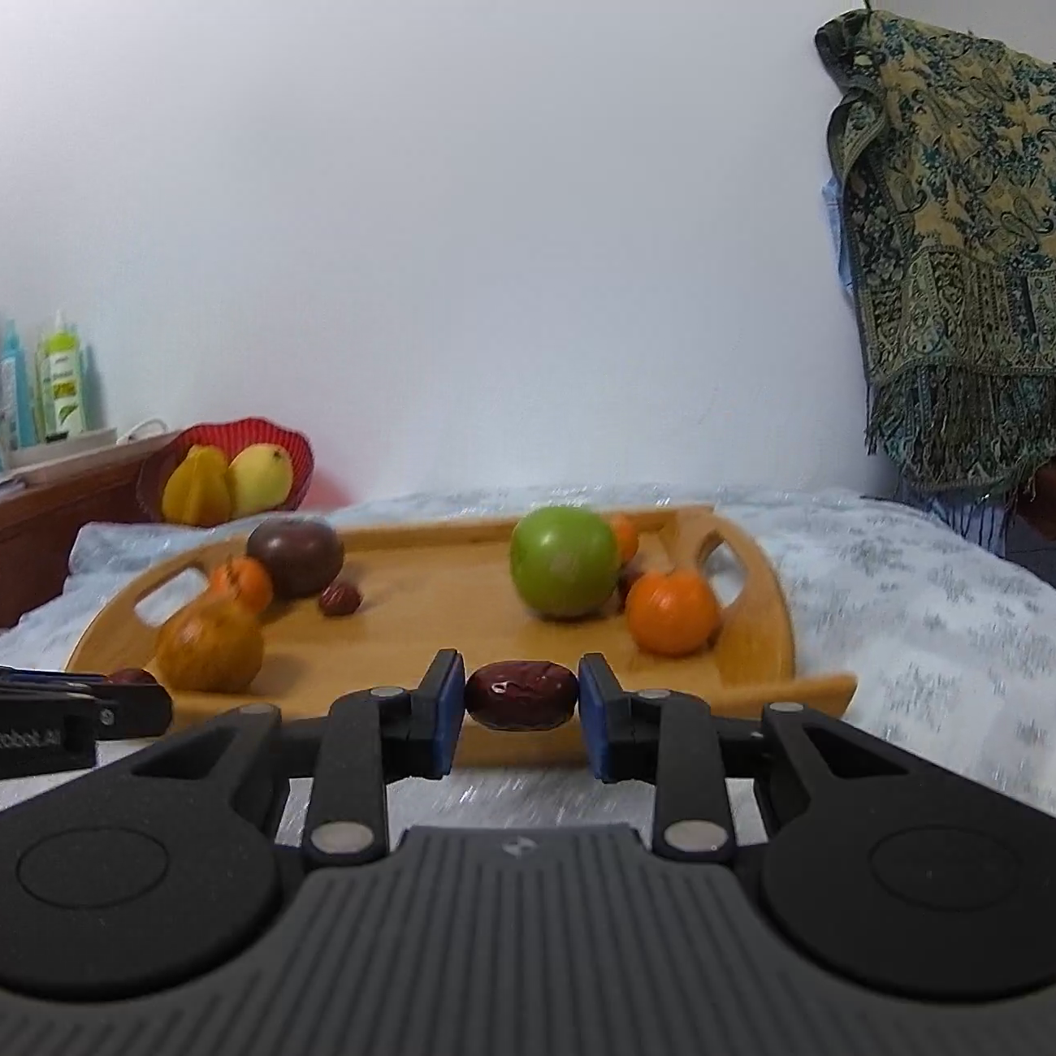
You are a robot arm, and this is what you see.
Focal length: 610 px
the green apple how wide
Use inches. ~2.2 inches
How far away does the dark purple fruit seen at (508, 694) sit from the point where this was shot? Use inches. ~5.2 inches
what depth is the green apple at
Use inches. ~11.4 inches
